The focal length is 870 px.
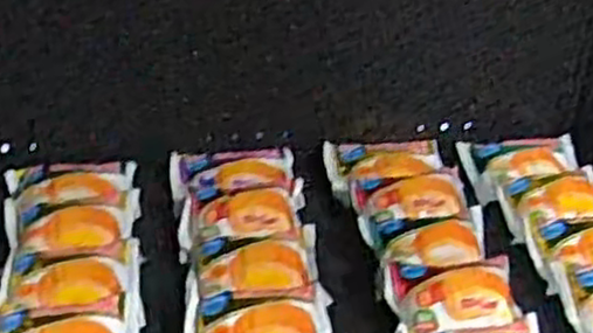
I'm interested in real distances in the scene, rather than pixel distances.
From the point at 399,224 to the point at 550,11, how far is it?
0.27 m

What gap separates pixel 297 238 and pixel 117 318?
0.16 m

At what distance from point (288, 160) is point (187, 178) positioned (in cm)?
9.1

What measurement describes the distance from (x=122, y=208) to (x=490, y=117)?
363mm

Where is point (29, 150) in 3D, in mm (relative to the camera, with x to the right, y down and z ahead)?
(-236, -14, 769)

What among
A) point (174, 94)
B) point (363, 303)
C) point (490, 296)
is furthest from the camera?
point (174, 94)

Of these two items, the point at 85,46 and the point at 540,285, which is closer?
the point at 540,285

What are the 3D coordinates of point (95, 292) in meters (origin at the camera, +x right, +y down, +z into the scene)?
(-0.145, 0.091, 0.622)

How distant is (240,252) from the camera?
662 mm

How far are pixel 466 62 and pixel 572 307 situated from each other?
274 mm

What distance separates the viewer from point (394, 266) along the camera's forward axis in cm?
65.7

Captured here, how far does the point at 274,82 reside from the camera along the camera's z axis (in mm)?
798

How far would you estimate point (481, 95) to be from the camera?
2.744 ft

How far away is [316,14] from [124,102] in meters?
0.19

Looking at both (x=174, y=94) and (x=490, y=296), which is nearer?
(x=490, y=296)

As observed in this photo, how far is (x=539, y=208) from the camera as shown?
29.03 inches

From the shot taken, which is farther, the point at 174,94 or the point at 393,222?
the point at 174,94

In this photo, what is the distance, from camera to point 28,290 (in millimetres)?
615

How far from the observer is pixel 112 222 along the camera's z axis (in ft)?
2.25

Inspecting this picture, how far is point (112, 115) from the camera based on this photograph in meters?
0.79

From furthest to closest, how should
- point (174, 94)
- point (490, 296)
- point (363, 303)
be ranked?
point (174, 94), point (363, 303), point (490, 296)

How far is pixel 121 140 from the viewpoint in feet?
2.60

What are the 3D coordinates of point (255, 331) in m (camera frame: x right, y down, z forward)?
(-0.028, 0.113, 0.594)
